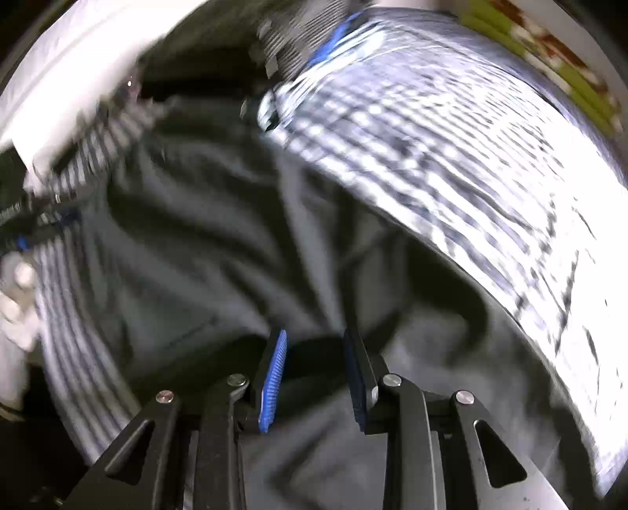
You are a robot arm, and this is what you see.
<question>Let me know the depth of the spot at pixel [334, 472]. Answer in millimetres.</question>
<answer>94 millimetres, roughly.</answer>
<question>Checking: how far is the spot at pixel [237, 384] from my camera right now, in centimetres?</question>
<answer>7.4 centimetres.</answer>
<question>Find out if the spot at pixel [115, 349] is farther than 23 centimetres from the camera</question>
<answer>no</answer>
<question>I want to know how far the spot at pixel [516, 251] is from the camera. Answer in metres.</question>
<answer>0.129 metres from the camera.</answer>
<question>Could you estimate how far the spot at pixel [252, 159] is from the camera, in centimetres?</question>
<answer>The depth is 16.2 centimetres.</answer>
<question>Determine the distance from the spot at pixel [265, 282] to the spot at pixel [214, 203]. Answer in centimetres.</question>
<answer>Around 7.0 centimetres.</answer>
